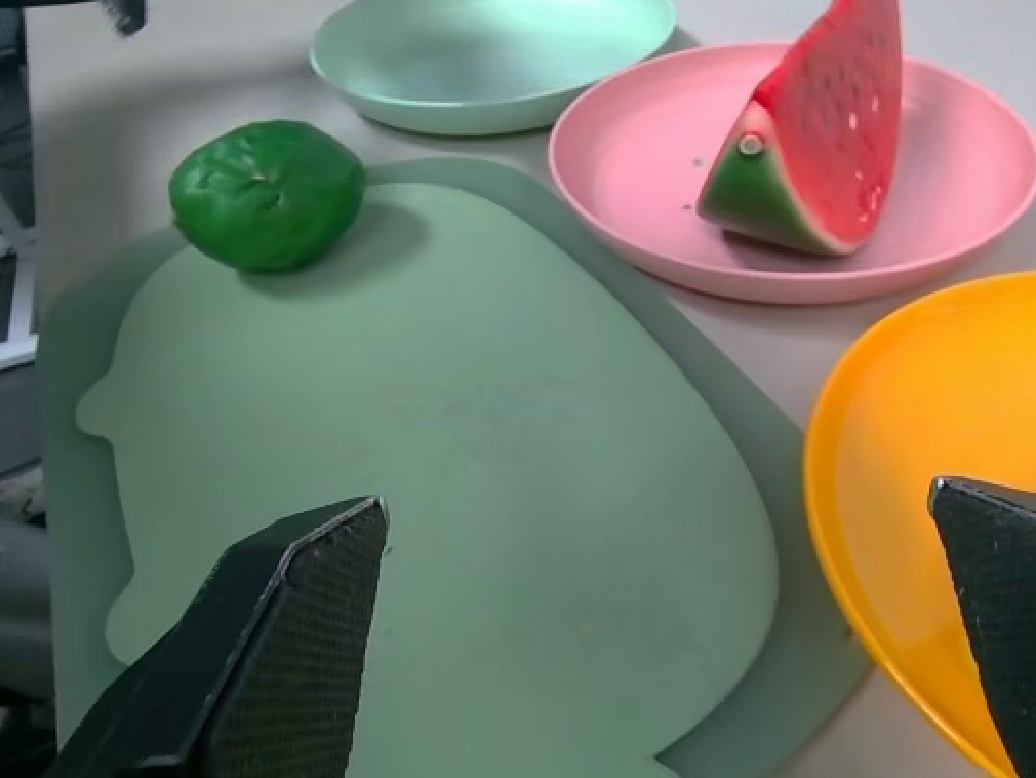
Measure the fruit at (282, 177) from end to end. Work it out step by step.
Physical size ~ 6.4 cm
Opposite edges: (207, 253), (325, 135)
Apparent size = sqrt((325 - 207)**2 + (253 - 135)**2) = 167 px
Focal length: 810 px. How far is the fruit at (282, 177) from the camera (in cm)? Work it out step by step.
Depth = focal length * physical size / apparent size = 810 * 6.4 / 167 = 31.0 cm
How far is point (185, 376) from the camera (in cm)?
28.2
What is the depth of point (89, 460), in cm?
25.9
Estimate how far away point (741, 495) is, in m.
0.23
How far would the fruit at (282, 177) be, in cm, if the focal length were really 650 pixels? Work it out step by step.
Depth = focal length * physical size / apparent size = 650 * 6.4 / 167 = 24.9 cm
